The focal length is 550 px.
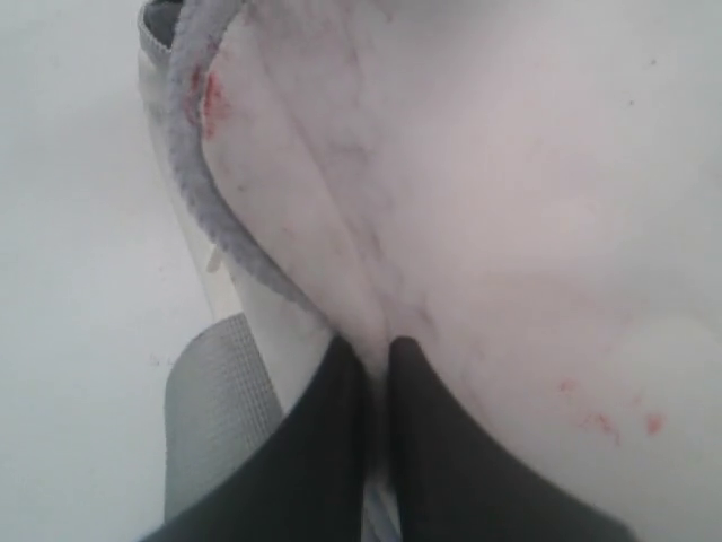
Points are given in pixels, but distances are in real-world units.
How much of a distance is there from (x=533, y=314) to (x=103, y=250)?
0.194 metres

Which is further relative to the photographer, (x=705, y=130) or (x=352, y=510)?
(x=705, y=130)

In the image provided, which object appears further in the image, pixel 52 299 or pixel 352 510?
pixel 52 299

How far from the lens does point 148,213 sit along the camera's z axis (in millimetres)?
261

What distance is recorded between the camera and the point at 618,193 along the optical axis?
23.4cm

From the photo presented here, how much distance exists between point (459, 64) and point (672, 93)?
9.1 centimetres

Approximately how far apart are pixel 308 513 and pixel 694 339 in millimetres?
214

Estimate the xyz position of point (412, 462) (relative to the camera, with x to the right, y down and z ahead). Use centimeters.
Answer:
(0.7, 3.0, 7.8)

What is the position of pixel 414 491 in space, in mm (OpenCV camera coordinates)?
(7, 32, 73)

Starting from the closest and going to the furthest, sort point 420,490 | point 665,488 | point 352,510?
point 420,490
point 352,510
point 665,488

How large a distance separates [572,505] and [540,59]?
22.4cm

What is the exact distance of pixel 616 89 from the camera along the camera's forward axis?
0.241 metres

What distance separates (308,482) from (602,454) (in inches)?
7.32

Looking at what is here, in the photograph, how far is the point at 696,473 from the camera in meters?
0.212

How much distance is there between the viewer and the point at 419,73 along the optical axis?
0.249 meters

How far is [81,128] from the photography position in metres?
0.273

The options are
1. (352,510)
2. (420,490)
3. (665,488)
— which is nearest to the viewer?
(420,490)

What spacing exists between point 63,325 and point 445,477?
23.5cm

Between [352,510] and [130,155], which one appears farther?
[130,155]

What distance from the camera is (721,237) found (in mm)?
227

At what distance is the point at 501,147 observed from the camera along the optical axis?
24.3cm

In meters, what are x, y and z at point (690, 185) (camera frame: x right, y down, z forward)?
(0.136, -0.025, 0.231)

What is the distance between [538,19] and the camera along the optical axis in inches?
9.82
